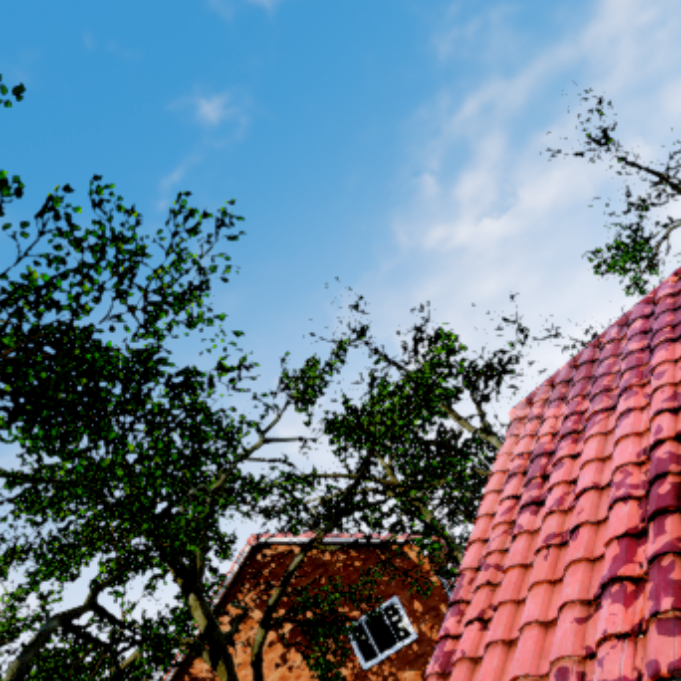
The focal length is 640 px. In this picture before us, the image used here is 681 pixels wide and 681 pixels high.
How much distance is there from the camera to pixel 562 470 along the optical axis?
7783 millimetres

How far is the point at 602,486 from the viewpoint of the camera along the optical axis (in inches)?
269

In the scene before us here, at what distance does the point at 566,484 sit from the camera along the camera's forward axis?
7.56 m

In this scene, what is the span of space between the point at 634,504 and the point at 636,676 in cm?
179

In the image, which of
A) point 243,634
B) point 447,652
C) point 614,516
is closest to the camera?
point 614,516

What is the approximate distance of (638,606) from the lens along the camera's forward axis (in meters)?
5.11

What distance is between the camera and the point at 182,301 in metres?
10.0

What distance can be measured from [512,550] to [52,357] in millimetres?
7005

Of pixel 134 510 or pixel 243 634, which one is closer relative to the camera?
pixel 134 510

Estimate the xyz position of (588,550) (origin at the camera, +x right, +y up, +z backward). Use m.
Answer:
(2.42, -2.03, -6.18)

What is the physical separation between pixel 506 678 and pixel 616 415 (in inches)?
126

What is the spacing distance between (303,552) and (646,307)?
31.6ft

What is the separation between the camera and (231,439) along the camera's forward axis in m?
14.9

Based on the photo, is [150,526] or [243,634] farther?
[243,634]

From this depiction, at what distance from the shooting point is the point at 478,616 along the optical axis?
23.6ft

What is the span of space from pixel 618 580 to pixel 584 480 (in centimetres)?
174

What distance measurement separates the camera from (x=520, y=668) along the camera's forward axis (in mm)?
5786

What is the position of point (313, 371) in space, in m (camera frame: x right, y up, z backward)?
(-0.85, -0.99, -21.39)

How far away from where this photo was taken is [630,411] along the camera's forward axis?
24.0 feet

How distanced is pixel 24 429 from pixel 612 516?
7615 mm

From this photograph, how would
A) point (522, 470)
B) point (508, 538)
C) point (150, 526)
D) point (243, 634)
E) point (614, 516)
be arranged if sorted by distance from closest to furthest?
point (614, 516) < point (508, 538) < point (522, 470) < point (150, 526) < point (243, 634)

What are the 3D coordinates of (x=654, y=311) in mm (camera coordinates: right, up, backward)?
(4527, 429, -8968)
